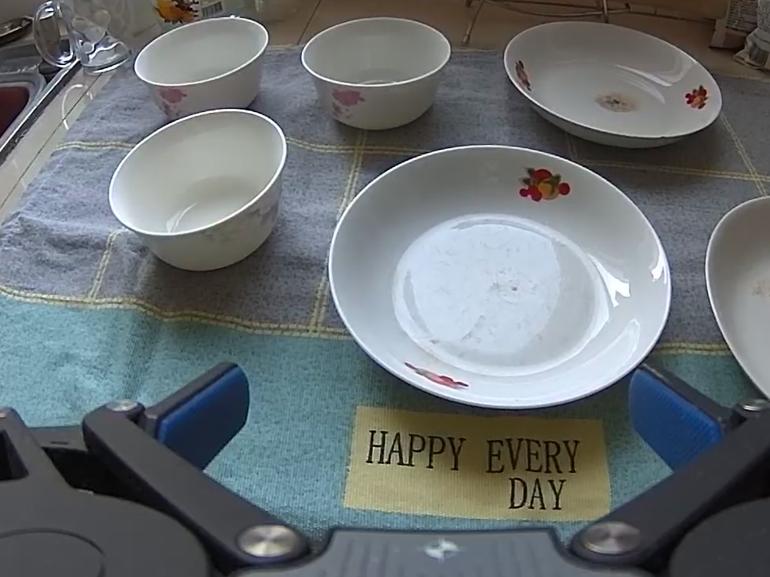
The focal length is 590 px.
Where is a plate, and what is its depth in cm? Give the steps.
Pixel: (492, 274)
Opposite edges: (329, 277), (670, 277)
Size in pixels = 670 - 329 = 341 px
Physical size ~ 17.9 cm
Depth = focal length * physical size / size in pixels = 590 * 17.9 / 341 = 31.0 cm
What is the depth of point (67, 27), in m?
0.459
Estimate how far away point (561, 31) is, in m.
0.498
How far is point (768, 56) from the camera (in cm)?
52.0
